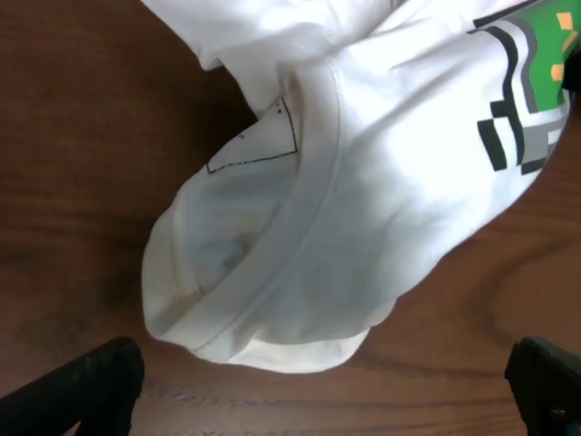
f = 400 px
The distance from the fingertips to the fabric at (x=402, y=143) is 0.11 m.
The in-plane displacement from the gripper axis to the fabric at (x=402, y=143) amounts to 0.03 m right and 0.03 m up.
